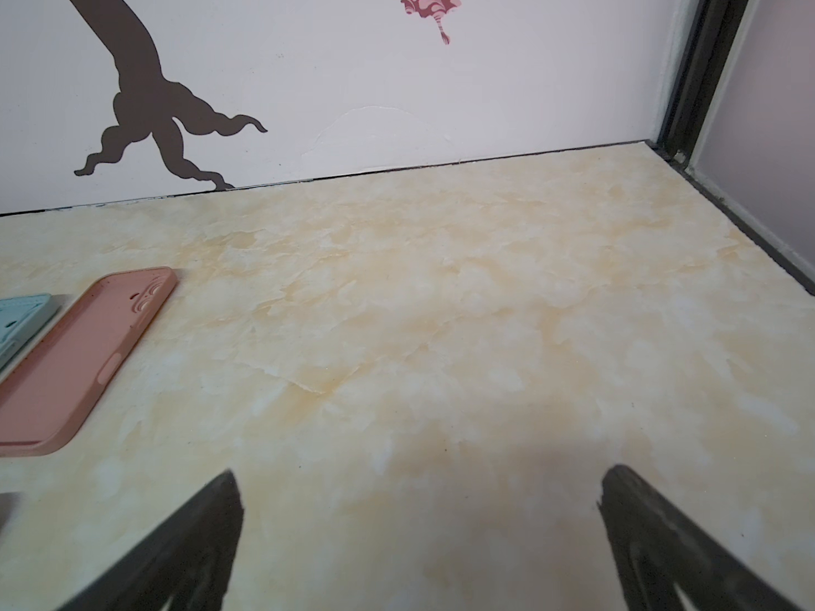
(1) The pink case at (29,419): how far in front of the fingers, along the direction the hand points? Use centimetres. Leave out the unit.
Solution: 11.5
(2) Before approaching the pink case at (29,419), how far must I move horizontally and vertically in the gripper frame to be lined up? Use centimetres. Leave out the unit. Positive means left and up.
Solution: (24.9, -9.7)
